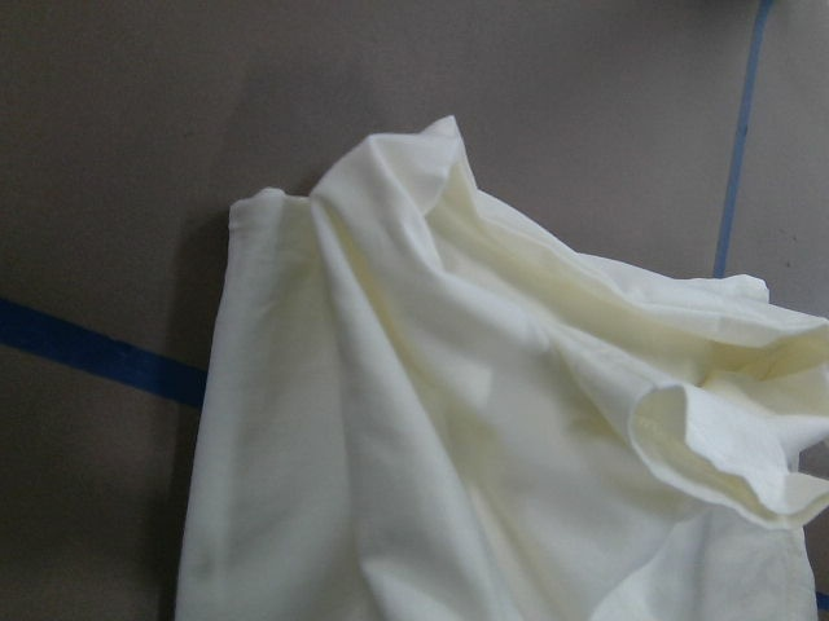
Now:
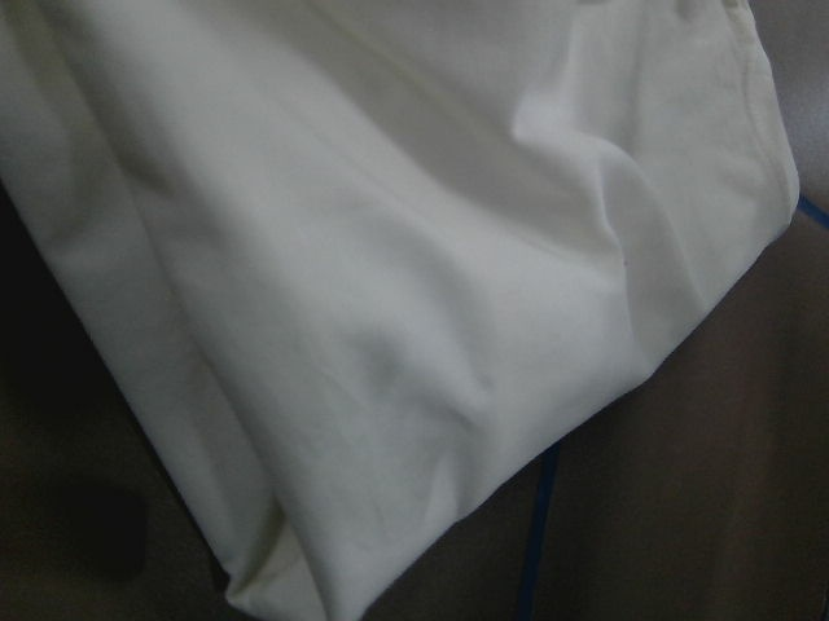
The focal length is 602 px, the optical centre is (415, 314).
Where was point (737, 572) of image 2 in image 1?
out of view
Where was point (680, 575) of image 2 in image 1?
out of view
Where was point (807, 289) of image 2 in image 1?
out of view
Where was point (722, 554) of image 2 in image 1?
out of view
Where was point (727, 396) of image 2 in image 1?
out of view
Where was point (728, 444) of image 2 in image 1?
out of view
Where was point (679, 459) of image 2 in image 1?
out of view
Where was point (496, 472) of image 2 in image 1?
out of view
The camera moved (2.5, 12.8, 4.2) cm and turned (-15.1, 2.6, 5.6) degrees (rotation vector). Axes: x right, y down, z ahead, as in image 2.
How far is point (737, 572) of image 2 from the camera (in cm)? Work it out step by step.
Same point in image 1: out of view, so can't triangulate
Depth ≈ 37.9 cm
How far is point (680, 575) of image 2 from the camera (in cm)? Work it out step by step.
Same point in image 1: out of view, so can't triangulate
Depth ≈ 33.0 cm
